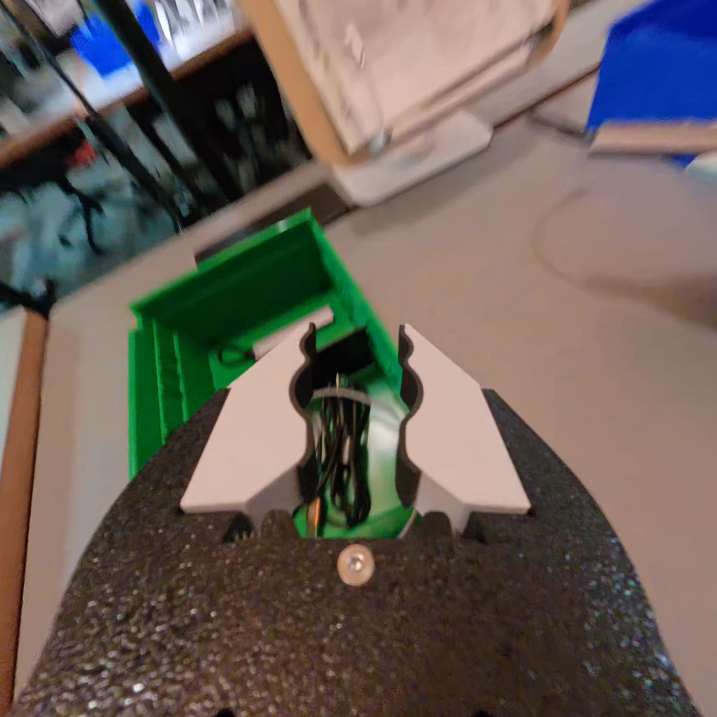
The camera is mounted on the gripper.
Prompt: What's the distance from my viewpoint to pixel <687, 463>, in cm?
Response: About 22.5 cm from the camera.

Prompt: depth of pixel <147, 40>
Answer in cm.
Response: 49.8 cm or so.

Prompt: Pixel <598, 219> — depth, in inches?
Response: Roughly 13.3 in.

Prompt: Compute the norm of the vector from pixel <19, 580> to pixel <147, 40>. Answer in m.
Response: Estimated: 0.779 m.

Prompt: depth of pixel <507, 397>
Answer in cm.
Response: It's 27.8 cm away.

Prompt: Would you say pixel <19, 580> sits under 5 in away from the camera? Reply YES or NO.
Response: NO

